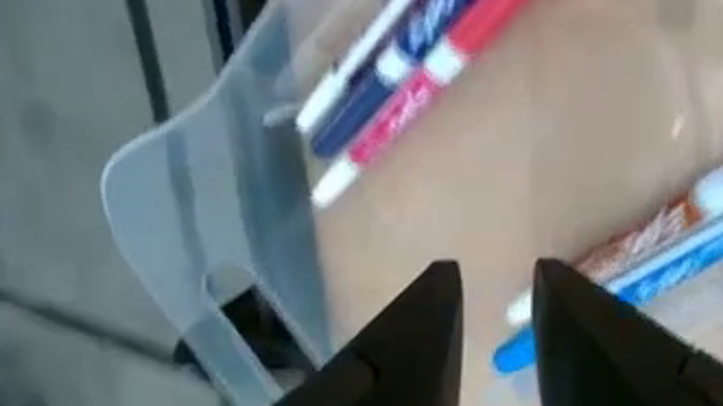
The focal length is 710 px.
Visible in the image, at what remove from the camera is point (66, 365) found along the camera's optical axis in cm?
244.0

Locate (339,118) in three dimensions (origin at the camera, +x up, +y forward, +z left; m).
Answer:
(0.029, 0.248, 0.007)

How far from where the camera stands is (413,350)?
0.077 meters

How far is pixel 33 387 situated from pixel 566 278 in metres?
2.919

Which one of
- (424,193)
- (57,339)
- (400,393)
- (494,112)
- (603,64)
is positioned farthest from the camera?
(57,339)

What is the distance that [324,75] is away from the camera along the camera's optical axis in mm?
251

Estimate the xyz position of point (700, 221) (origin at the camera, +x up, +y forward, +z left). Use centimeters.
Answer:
(-0.5, 18.2, -9.1)

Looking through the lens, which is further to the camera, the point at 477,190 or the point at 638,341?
the point at 477,190

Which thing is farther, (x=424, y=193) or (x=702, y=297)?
(x=424, y=193)

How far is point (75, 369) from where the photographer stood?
2.418 metres

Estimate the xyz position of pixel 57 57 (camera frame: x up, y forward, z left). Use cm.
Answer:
(37.2, 186.6, 76.5)

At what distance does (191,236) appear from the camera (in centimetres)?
23.7

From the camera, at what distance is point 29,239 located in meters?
2.295

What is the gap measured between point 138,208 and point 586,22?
0.478 feet

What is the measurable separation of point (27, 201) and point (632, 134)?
2296 mm

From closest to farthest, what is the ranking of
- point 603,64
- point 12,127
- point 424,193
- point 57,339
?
point 603,64
point 424,193
point 12,127
point 57,339

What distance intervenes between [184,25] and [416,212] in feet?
4.520

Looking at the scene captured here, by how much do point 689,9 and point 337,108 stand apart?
0.392 feet

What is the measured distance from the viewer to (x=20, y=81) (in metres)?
2.019

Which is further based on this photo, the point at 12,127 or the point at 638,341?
the point at 12,127

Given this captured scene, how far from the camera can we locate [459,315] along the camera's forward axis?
8.9 cm

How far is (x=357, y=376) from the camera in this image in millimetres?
71

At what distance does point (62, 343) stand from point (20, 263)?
0.293 metres
